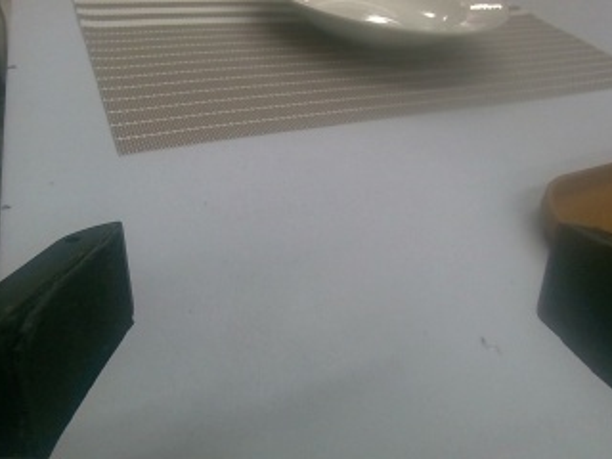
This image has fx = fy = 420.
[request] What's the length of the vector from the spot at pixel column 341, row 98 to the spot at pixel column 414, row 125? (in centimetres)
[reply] 5.0
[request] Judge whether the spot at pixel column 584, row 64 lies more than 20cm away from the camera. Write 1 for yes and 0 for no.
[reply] 1
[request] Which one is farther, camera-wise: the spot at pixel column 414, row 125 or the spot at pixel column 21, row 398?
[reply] spot at pixel column 414, row 125
